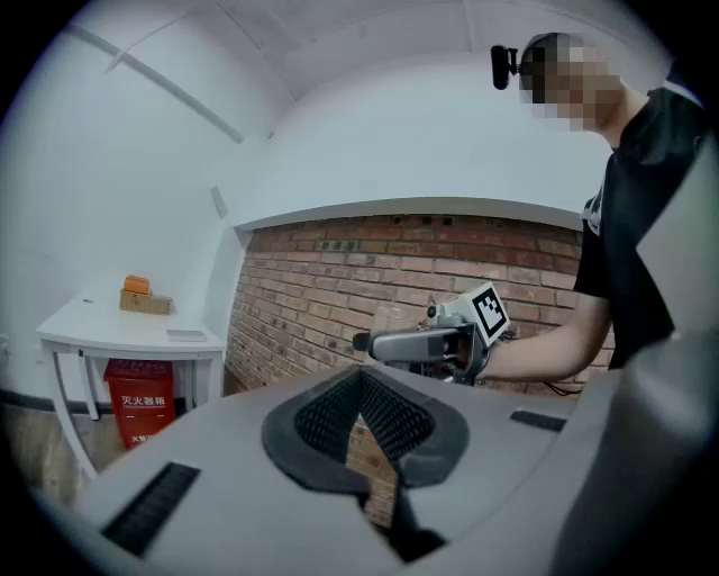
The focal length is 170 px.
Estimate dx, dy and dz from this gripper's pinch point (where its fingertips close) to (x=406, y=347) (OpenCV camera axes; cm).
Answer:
(3.9, 0.9, 5.6)

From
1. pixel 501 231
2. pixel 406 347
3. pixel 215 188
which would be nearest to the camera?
pixel 406 347

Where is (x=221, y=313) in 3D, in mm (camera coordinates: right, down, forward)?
(-916, 176, 939)

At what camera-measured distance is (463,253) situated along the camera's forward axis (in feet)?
1.643

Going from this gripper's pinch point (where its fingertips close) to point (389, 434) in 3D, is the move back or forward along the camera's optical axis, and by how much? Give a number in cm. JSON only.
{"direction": "back", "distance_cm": 3.6}

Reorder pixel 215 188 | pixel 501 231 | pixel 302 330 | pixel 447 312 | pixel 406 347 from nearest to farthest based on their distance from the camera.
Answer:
pixel 406 347
pixel 447 312
pixel 501 231
pixel 302 330
pixel 215 188

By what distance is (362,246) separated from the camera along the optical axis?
2.170 ft

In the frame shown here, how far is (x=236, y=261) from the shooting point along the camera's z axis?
1.002m

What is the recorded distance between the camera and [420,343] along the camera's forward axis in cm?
16.6

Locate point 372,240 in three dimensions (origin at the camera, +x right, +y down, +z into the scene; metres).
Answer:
(0.049, -0.183, 0.649)

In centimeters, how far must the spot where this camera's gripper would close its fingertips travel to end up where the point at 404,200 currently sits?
51.1

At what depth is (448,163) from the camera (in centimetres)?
42.5

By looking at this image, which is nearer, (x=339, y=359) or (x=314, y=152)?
(x=339, y=359)

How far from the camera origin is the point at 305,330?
703mm

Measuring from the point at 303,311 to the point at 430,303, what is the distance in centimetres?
52.0

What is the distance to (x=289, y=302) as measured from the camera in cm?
77.0

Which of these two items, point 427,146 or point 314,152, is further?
point 314,152

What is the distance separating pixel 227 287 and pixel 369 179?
3.544ft

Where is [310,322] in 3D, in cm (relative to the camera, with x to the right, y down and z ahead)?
(-20.9, 15.1, 69.8)

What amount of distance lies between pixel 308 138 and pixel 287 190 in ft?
1.345

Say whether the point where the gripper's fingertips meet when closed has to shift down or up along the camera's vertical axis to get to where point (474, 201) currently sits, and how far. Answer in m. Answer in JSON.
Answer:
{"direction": "up", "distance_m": 0.295}

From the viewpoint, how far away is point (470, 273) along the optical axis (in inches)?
19.00

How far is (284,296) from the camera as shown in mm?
789

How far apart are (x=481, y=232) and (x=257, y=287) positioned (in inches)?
43.23

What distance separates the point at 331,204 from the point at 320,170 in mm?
232

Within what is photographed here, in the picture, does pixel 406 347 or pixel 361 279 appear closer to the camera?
pixel 406 347

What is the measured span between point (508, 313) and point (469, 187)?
0.389 meters
